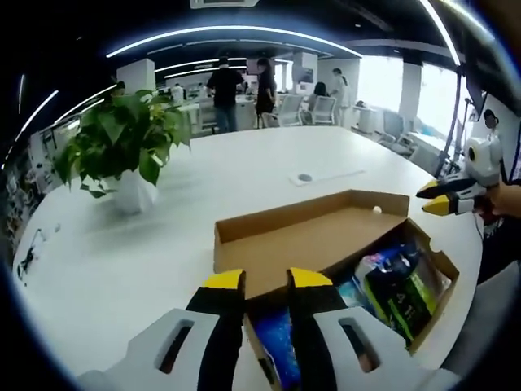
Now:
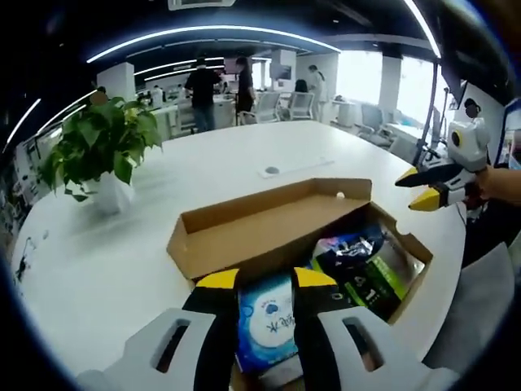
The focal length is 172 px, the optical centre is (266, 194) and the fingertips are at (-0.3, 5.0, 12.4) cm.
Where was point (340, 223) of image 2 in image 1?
[383, 240]
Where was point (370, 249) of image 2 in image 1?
[408, 266]
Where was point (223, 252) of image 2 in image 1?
[262, 265]
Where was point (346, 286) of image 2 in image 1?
[389, 302]
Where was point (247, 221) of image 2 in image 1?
[286, 233]
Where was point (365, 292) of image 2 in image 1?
[404, 307]
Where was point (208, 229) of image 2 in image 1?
[244, 239]
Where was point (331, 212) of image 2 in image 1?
[373, 228]
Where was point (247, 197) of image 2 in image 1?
[287, 208]
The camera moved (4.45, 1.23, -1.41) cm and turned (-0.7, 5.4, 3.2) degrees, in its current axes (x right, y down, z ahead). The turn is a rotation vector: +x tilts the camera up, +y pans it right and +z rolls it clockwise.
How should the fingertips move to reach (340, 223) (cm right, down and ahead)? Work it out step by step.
Match in image 1: (383, 240)
Lens distortion: too large to triangulate
Depth ≈ 23.5 cm
Right of the camera ≈ 10.9 cm
Down from the camera ≈ 4.3 cm
From the fingertips = (right, down, depth) − fingertips = (10.9, 4.3, 23.5) − (-0.3, 5.0, 12.4) = (11.2, -0.7, 11.1) cm
Between the fingers? no
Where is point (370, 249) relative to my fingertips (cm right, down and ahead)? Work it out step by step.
Match in image 1: (408, 266)
Lens distortion: too large to triangulate
Depth ≈ 19.2 cm
Right of the camera ≈ 13.9 cm
Down from the camera ≈ 7.4 cm
From the fingertips = (right, down, depth) − fingertips = (13.9, 7.4, 19.2) − (-0.3, 5.0, 12.4) = (14.2, 2.4, 6.8) cm
Between the fingers? no
